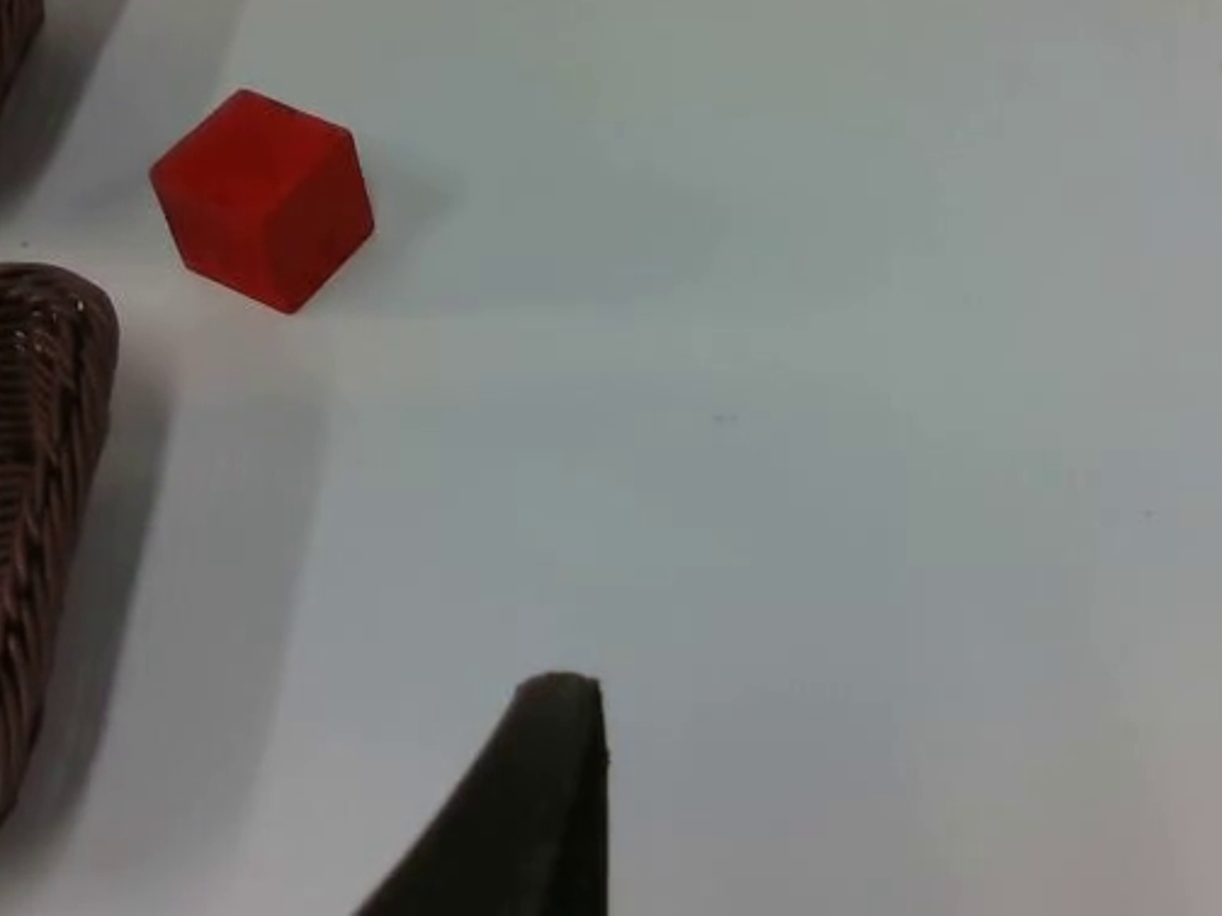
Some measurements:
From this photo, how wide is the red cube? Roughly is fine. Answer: 0.08 m
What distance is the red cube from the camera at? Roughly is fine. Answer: 0.49 m
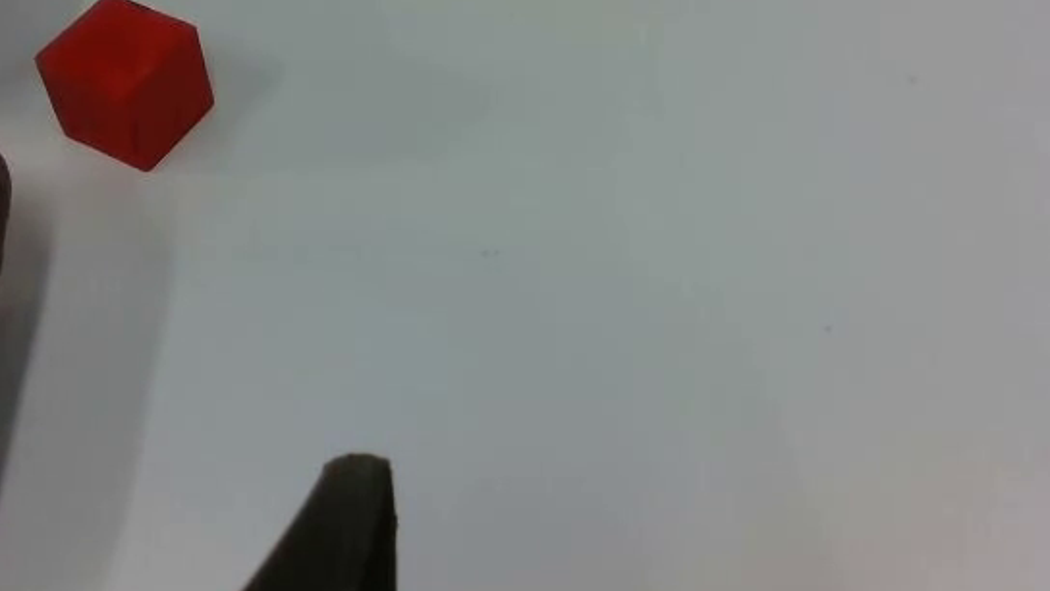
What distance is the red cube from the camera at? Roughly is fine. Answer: 0.50 m
